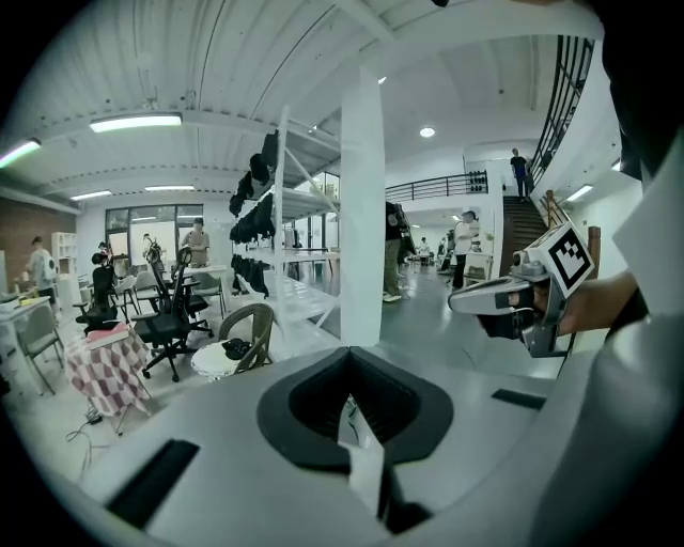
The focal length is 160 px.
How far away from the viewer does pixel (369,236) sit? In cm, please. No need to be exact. 104
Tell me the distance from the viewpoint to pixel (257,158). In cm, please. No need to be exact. 90
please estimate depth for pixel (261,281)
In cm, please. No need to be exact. 107
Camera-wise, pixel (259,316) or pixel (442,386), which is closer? pixel (442,386)
